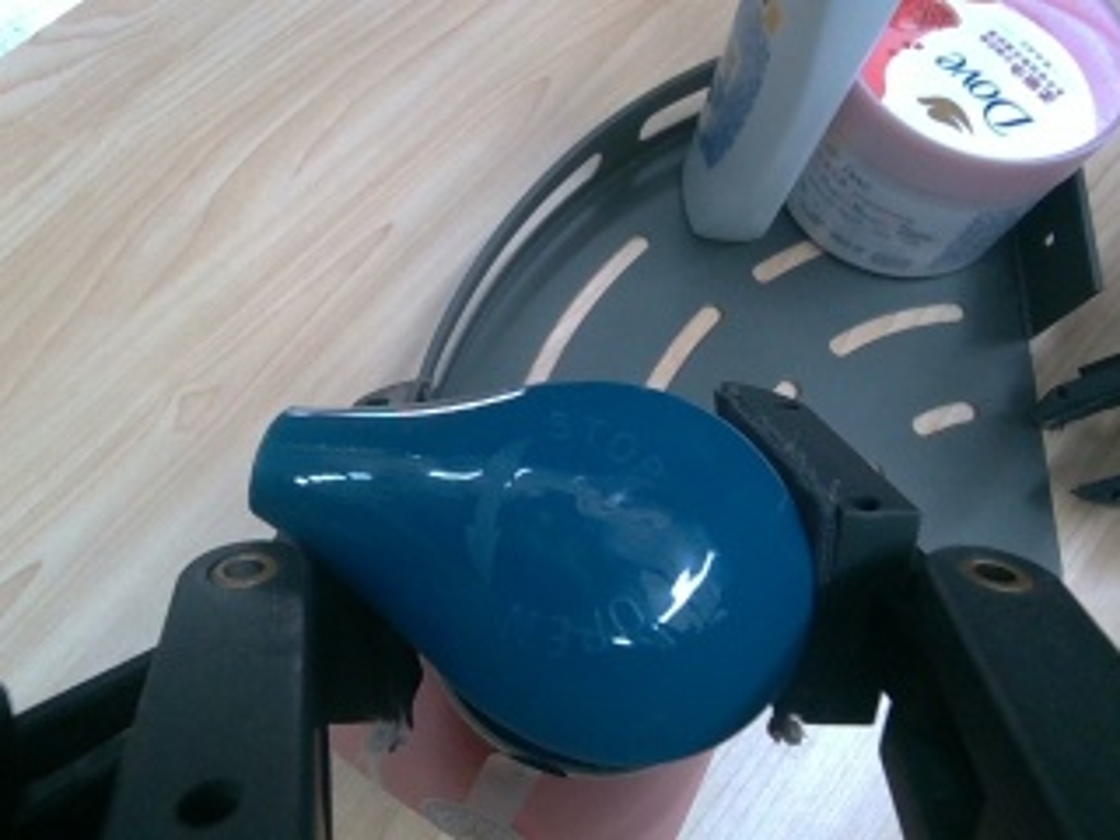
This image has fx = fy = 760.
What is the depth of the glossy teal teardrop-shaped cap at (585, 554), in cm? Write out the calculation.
Physical span ≈ 4.7 cm
Edges: (423, 404), (757, 713)
Apparent span = sqrt((757 - 423)^2 + (713 - 404)^2) = 455 px
Distance = focal length * physical span / apparent span = 760 * 4.7 / 455 = 7.9 cm
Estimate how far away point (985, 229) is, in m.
0.26
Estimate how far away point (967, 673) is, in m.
0.06
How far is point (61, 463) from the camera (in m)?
0.27
